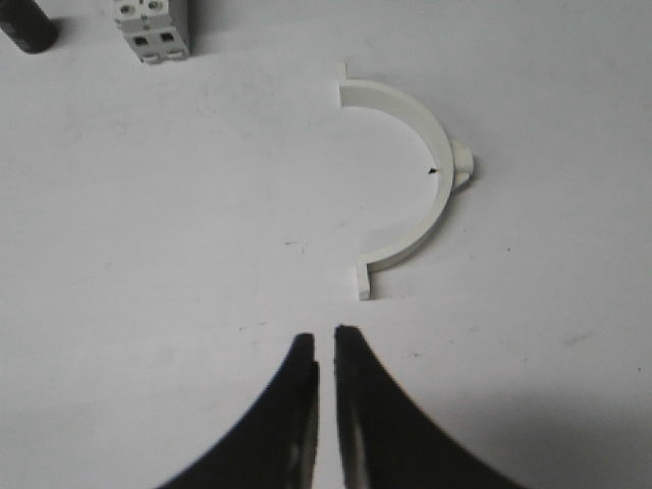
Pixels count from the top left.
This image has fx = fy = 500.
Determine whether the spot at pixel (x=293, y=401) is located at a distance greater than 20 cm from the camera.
No
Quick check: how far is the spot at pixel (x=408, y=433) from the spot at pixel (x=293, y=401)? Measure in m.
That's roughly 0.020 m.
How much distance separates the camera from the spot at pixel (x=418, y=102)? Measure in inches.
It's about 12.0 in away.
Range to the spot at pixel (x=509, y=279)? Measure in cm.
28.1 cm from the camera.
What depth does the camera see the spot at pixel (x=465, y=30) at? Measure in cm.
Estimated at 34.6 cm.
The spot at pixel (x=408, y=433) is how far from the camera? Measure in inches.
Maybe 2.9 in.
